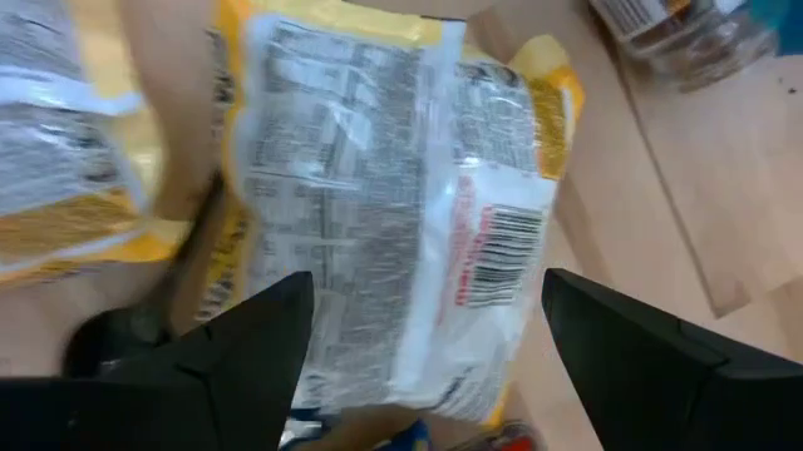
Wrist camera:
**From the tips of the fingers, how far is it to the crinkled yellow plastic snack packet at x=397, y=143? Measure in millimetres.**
About 41 mm straight-line.

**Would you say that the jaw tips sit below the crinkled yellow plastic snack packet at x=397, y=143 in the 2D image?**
Yes.

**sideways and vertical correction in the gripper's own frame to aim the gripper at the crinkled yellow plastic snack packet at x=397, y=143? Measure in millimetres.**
Move the gripper 11 mm left and 38 mm up.

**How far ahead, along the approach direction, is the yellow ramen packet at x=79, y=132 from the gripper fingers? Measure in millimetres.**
22 mm or so.

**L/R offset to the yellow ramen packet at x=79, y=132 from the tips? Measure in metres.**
Should be 0.102 m left.

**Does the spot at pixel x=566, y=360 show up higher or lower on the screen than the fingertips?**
In the 2D image, the spot at pixel x=566, y=360 appears lower than the fingertips.

